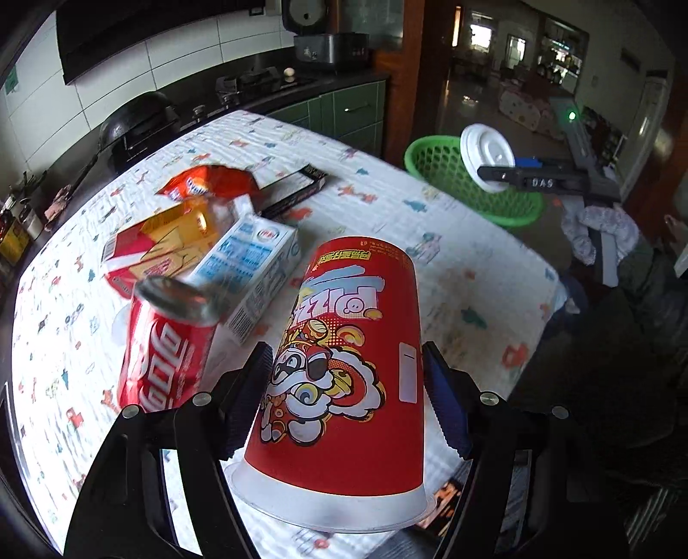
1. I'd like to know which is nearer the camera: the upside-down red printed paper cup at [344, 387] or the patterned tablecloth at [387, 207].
The upside-down red printed paper cup
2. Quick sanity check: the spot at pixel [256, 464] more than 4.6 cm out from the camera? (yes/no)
Yes
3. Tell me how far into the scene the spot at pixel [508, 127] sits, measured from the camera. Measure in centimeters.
253 cm
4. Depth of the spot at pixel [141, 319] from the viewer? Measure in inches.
5 in
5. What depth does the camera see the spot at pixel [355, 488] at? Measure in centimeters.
6 cm
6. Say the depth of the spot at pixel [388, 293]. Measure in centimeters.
12 cm
